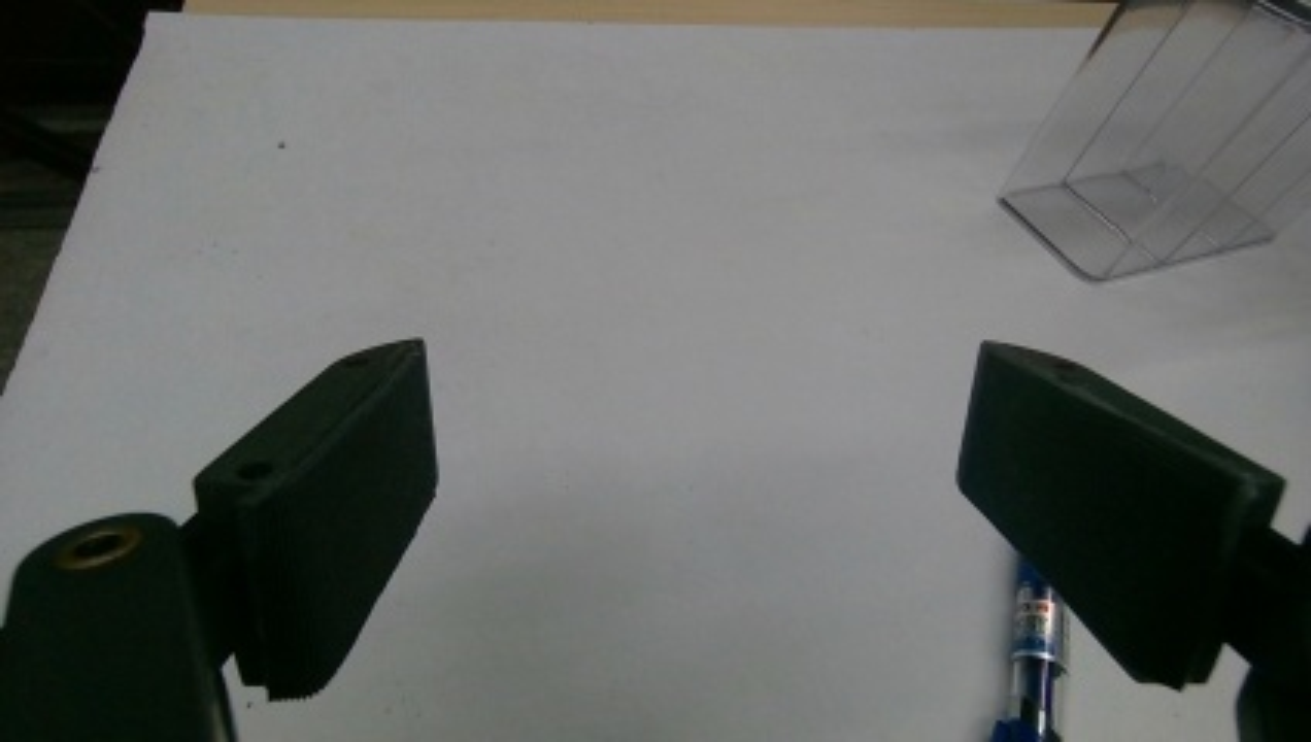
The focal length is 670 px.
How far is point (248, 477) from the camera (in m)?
0.07
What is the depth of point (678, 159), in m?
0.28
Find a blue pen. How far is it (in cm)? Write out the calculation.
Location: (1040, 656)
Edge pixels: (1013, 651), (1066, 656)
Apparent span = √((1066 − 1013)² + (656 − 651)²) = 53 px
True span ≈ 1.2 cm
Depth = focal length × true span / apparent span = 670 × 1.2 / 53 = 15.2 cm
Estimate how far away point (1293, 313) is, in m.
0.27
